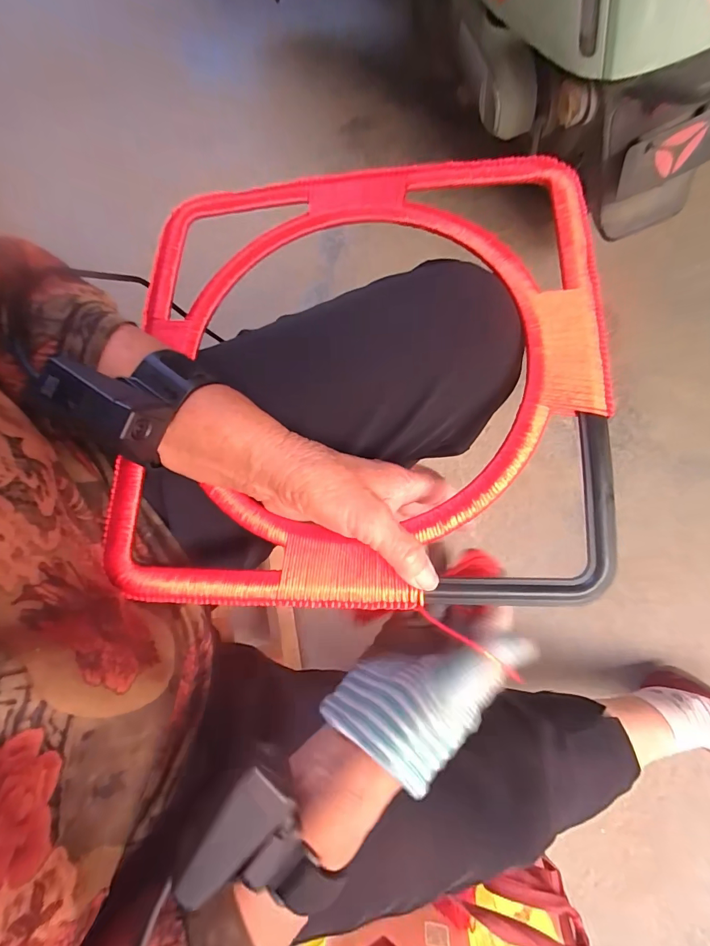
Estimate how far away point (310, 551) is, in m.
0.28
